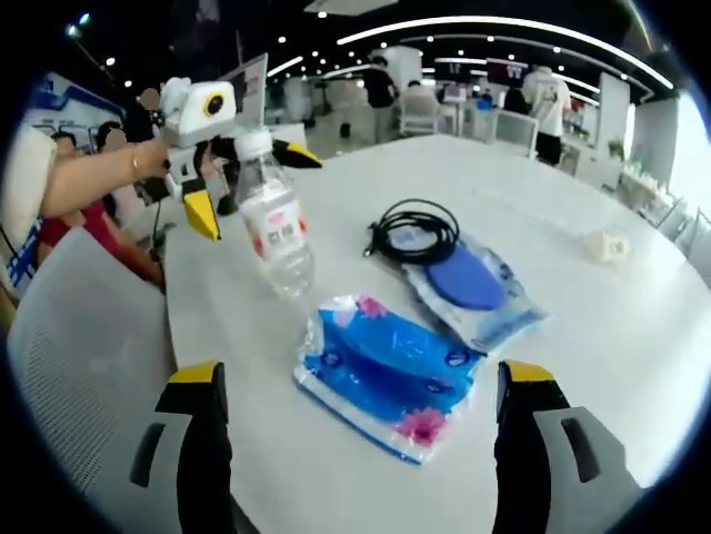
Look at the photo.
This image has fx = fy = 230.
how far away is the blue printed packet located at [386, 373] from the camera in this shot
Roughly 155 millimeters.
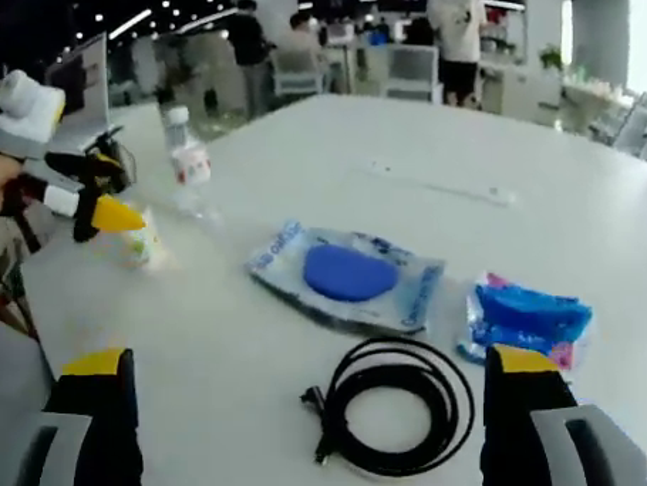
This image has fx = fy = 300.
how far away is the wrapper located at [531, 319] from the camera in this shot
Roughly 225 millimeters.
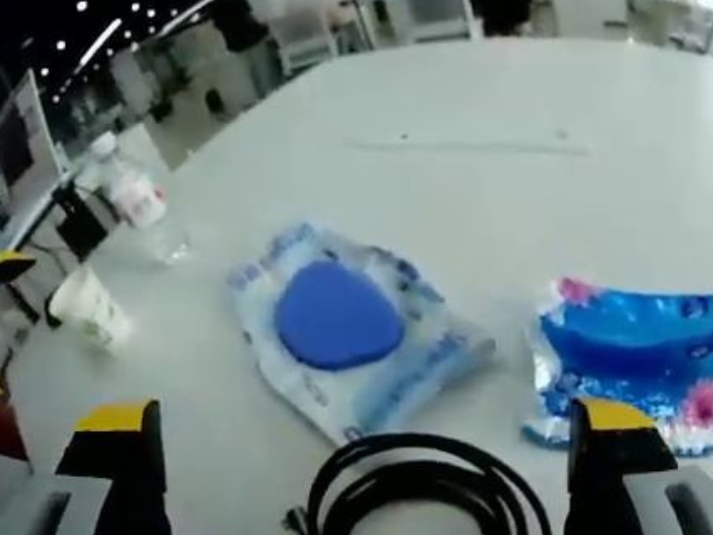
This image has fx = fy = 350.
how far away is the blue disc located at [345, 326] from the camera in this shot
Roughly 238 millimeters.
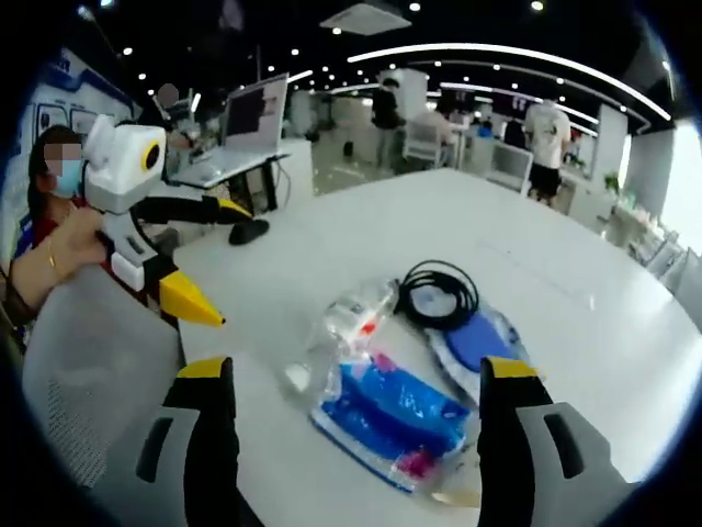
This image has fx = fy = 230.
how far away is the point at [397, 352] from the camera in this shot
Roughly 255 millimeters.
